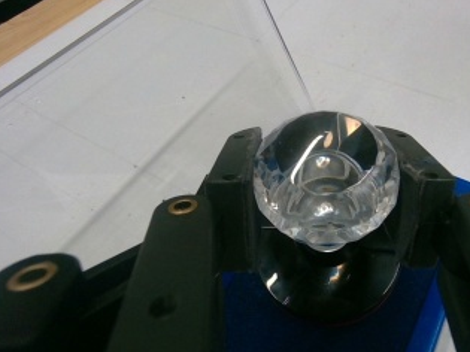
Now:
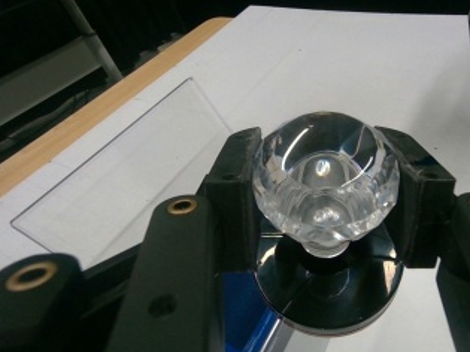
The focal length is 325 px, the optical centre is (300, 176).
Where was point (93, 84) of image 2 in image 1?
out of view
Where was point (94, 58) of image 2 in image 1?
out of view
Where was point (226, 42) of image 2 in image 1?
out of view
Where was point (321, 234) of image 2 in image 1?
moved
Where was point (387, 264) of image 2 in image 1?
moved
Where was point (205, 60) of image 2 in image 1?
out of view
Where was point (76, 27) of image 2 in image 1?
out of view
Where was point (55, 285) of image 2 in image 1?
on the gripper
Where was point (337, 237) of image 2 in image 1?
moved
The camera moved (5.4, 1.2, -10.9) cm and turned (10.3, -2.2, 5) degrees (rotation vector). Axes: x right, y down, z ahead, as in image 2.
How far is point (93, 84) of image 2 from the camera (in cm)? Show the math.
In image 1: out of view, so can't triangulate
Estimated depth ≈ 158.8 cm
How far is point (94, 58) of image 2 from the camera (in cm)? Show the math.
In image 1: out of view, so can't triangulate
Estimated depth ≈ 154.8 cm
